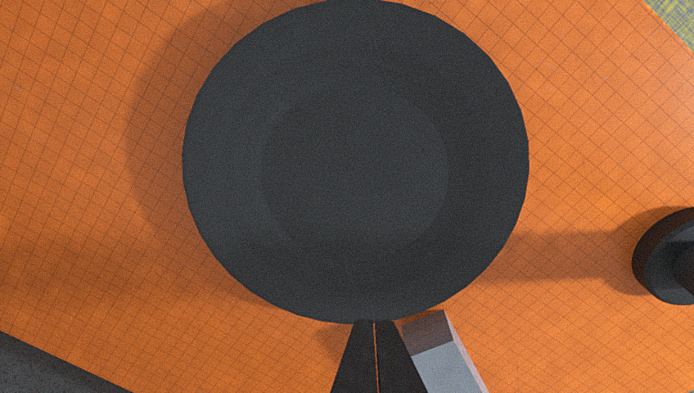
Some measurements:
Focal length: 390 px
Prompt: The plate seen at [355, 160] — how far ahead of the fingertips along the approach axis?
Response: Around 6.7 inches forward.

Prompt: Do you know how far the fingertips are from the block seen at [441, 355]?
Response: Approximately 8.5 inches.

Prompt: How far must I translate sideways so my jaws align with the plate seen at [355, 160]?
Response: About 0.3 inches to the left.

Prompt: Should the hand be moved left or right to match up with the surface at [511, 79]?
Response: I'm going with right.

